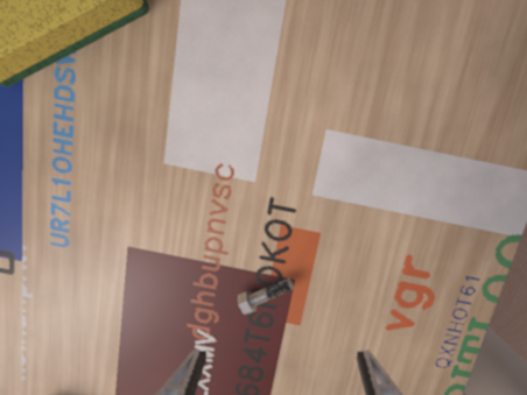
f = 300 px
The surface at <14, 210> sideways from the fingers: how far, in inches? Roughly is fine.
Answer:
About 7 inches to the left.
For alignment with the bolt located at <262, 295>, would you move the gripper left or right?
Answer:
Left, as far as I can tell.
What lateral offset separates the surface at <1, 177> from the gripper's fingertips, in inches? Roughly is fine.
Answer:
7 inches to the left, approximately.
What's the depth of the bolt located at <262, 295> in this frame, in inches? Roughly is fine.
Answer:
About 7 inches.
